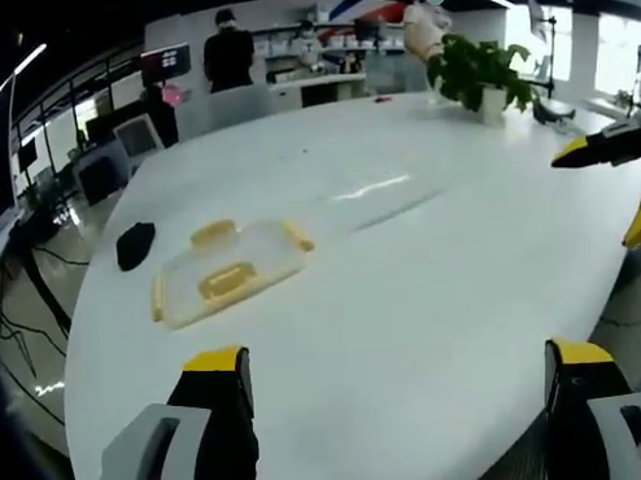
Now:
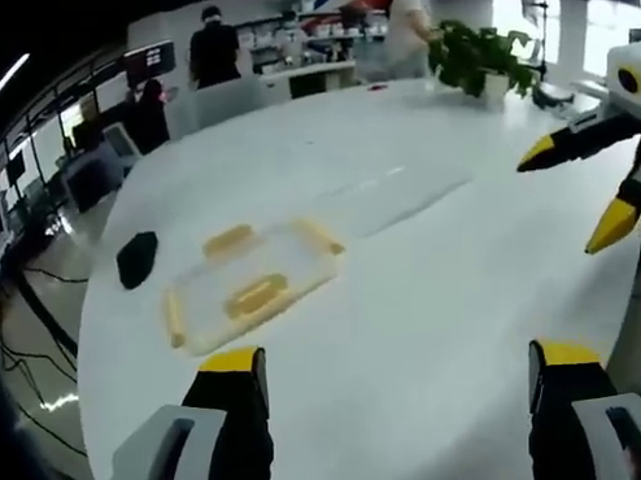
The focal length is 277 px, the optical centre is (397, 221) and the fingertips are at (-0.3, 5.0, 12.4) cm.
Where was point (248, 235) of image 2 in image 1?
[230, 229]
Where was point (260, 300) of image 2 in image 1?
[230, 284]
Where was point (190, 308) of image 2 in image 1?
[172, 288]
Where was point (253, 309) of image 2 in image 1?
[224, 292]
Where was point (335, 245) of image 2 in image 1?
[305, 242]
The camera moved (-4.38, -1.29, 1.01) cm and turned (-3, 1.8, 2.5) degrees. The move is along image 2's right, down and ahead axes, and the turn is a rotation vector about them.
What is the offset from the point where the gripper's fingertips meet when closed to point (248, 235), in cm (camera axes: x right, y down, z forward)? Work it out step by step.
In image 1: (230, 229)
Lens distortion: too large to triangulate
Depth by eye ≈ 28.1 cm
Right of the camera ≈ -16.9 cm
Down from the camera ≈ 1.6 cm
From the fingertips = (right, down, depth) − fingertips = (-16.9, 1.6, 28.1) − (-0.3, 5.0, 12.4) = (-16.6, -3.4, 15.7) cm
If I closed now, would that point be between the fingertips? no
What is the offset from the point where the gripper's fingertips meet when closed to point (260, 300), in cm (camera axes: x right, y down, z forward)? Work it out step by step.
In image 1: (230, 284)
Lens distortion: too large to triangulate
Depth by eye ≈ 20.3 cm
Right of the camera ≈ -11.4 cm
Down from the camera ≈ 6.6 cm
From the fingertips = (right, down, depth) − fingertips = (-11.4, 6.6, 20.3) − (-0.3, 5.0, 12.4) = (-11.1, 1.6, 7.9) cm
If I closed now, would that point be between the fingertips? no
